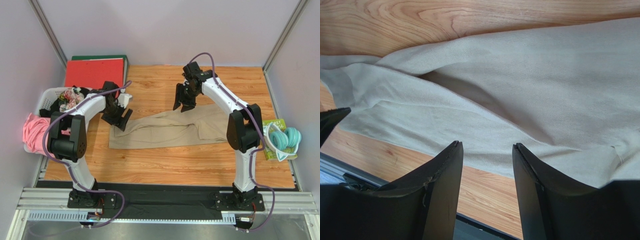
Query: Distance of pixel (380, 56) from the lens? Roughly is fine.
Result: Around 28 cm.
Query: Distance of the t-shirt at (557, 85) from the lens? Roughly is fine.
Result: Around 20 cm.
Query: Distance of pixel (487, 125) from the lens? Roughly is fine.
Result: Around 27 cm.
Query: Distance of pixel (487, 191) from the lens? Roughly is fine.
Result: Around 36 cm.
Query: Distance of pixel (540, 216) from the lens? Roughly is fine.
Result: Around 7 cm.
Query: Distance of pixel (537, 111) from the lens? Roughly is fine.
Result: Around 23 cm.
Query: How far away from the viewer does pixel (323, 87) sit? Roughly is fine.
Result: Around 39 cm.
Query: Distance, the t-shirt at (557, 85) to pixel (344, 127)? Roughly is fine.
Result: Around 39 cm.
